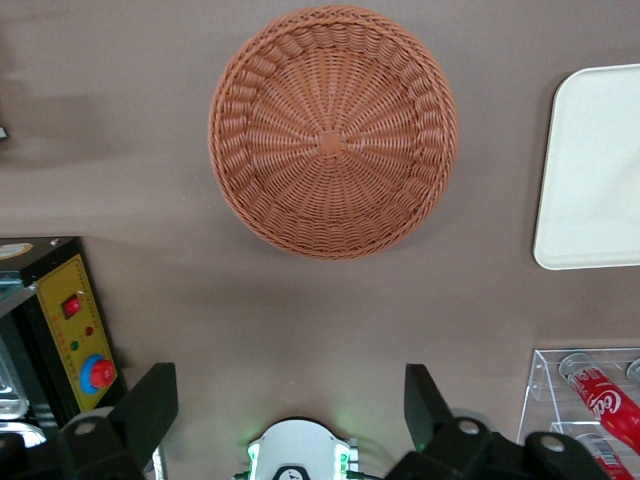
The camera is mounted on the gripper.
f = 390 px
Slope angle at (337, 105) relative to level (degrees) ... 0
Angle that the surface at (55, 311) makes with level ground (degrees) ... 90
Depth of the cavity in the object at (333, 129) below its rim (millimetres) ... 45
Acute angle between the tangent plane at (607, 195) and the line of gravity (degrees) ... 90
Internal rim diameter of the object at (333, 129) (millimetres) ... 273
